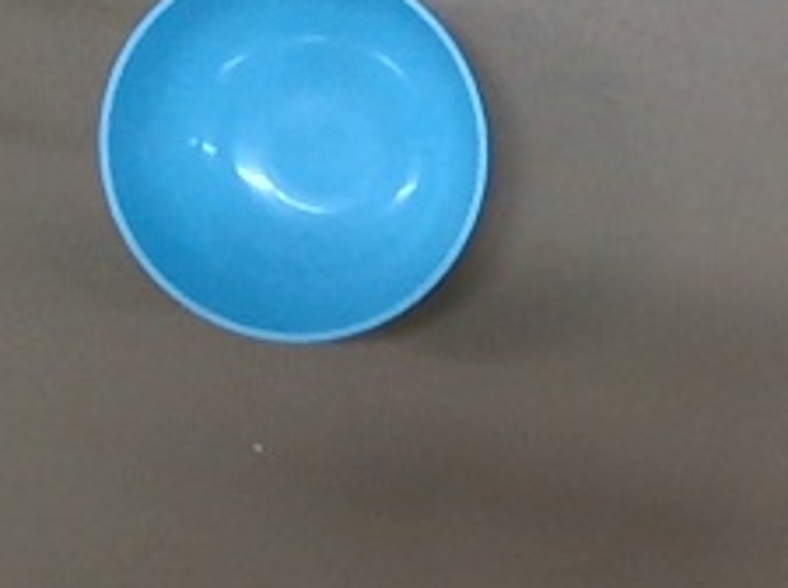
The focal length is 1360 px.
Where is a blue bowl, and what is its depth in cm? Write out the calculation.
Pixel: (295, 120)
Edges: (103, 148), (485, 148)
Size in pixels = 485 − 103 = 382 px
Actual size ≈ 13.4 cm
Distance = focal length × actual size / size in pixels = 1360 × 13.4 / 382 = 47.7 cm
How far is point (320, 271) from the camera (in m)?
0.506
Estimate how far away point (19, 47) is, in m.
0.520
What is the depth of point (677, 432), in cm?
53.5
